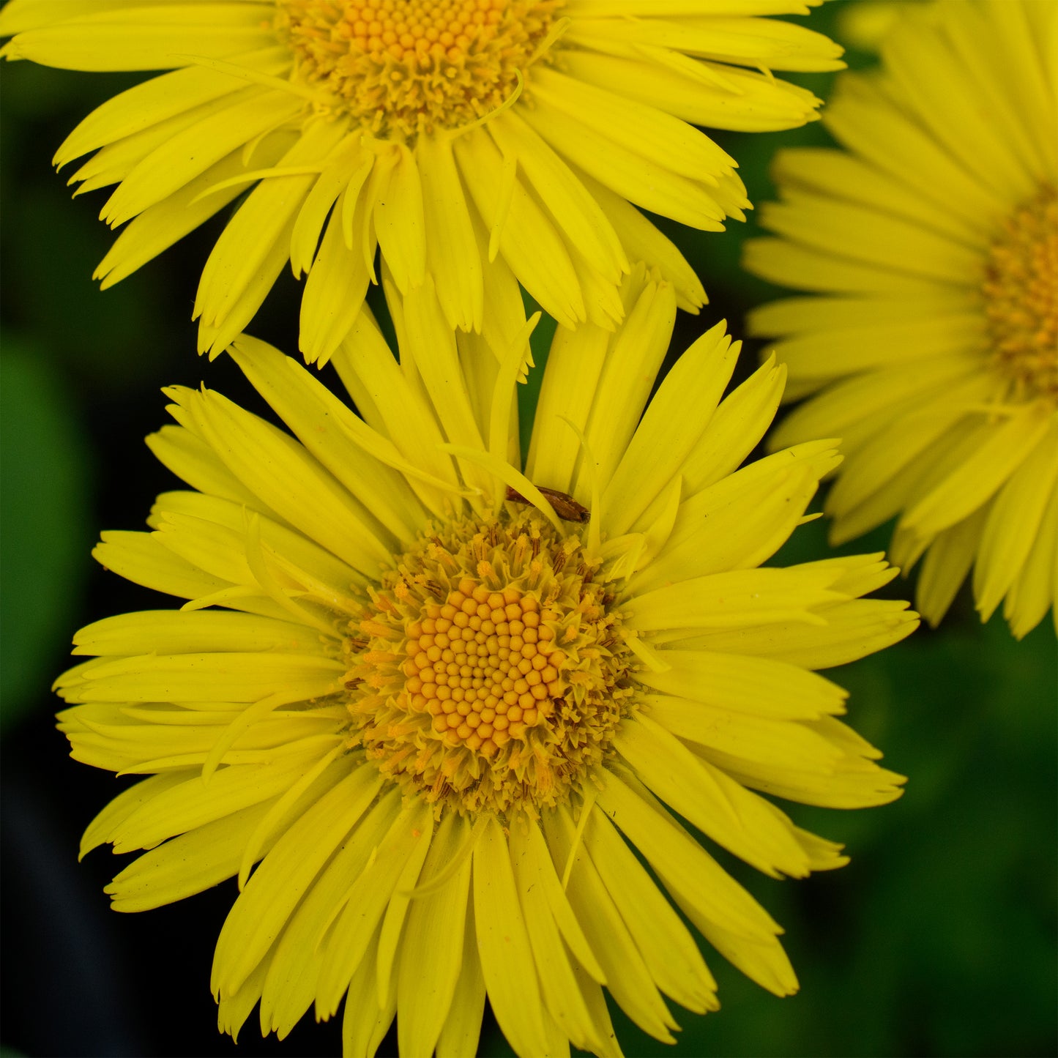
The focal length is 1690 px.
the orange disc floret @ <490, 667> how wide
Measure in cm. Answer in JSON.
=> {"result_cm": 1.7}
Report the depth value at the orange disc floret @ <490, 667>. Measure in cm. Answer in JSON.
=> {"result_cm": 9.2}
